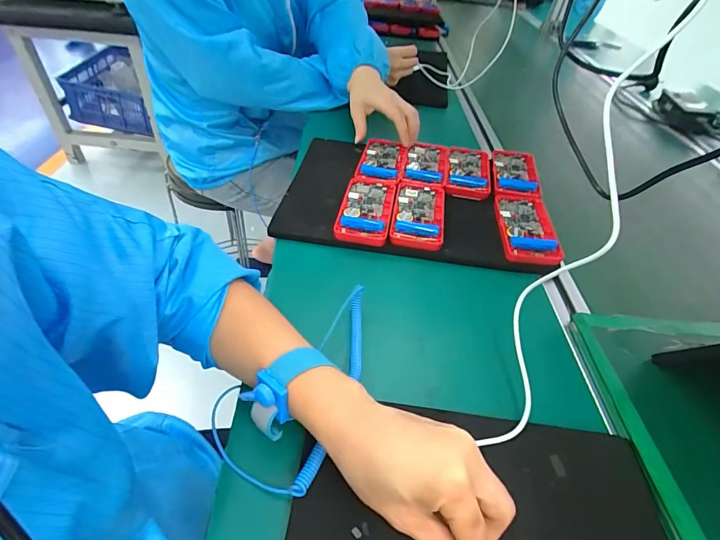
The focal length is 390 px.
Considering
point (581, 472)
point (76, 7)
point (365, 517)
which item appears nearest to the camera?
point (365, 517)

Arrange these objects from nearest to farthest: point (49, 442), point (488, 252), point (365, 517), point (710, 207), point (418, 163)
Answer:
1. point (49, 442)
2. point (365, 517)
3. point (488, 252)
4. point (418, 163)
5. point (710, 207)

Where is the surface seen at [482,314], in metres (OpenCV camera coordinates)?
(0.145, 0.053, 0.459)

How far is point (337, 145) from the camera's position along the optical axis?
630 millimetres

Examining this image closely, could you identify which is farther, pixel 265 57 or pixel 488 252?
pixel 265 57

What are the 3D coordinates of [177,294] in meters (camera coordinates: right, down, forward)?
(-0.135, 0.018, 0.287)

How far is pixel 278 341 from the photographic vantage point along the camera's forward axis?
29.1 cm

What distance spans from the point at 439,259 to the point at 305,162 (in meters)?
0.277

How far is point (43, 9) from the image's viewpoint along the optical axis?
1305 mm

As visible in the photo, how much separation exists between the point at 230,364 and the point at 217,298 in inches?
2.01

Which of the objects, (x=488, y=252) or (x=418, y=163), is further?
(x=418, y=163)

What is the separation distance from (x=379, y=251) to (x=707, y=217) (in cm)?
88.8

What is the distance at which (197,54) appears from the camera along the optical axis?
0.647 m

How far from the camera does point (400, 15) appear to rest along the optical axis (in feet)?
3.666

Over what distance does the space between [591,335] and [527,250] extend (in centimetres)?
11.7

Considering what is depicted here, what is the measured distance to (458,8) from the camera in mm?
1851

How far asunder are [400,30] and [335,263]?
3.175ft

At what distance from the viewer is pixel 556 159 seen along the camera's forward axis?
172.5cm

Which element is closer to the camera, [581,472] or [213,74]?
[581,472]

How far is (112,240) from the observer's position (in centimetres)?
24.0

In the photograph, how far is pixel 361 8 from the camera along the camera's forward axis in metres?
0.776

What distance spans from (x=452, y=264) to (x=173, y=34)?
578 millimetres

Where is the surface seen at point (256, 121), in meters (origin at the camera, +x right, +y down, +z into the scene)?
(-0.218, -0.312, 0.817)
